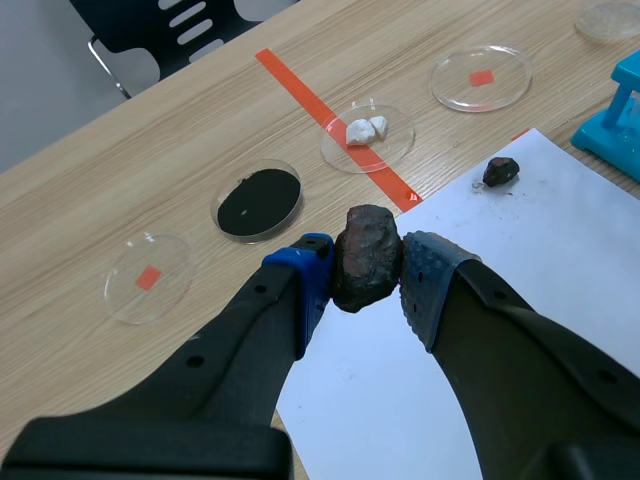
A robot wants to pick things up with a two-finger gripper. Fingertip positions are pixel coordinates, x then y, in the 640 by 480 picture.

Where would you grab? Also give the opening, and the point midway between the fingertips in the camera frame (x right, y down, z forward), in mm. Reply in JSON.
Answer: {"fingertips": [[340, 142], [393, 126]], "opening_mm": 53, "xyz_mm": [41, -108, 376]}

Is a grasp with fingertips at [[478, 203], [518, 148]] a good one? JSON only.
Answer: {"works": true}

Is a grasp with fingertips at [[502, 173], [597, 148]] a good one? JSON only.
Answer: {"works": false, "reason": "finger_hits_object"}

